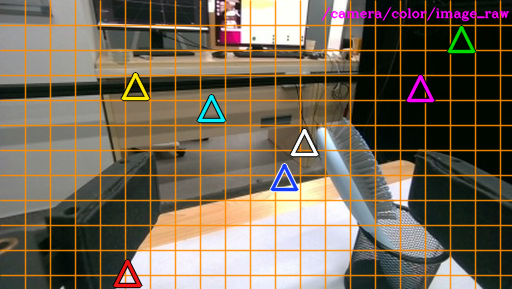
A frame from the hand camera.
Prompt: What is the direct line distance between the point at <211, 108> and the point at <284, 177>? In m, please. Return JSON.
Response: {"value_m": 0.67}

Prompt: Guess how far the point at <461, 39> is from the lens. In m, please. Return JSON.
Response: {"value_m": 1.19}

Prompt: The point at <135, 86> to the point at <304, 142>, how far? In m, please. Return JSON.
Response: {"value_m": 1.18}

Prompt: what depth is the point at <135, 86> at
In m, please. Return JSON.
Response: {"value_m": 0.92}

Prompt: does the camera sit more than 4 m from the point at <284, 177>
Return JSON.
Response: {"value": false}

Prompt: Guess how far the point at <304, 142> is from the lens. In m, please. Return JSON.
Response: {"value_m": 1.81}

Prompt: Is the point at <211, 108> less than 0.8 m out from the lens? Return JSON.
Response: {"value": false}

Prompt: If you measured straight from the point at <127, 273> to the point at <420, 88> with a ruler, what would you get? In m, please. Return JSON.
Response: {"value_m": 1.58}

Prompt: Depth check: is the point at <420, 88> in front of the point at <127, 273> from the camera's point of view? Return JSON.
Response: {"value": false}

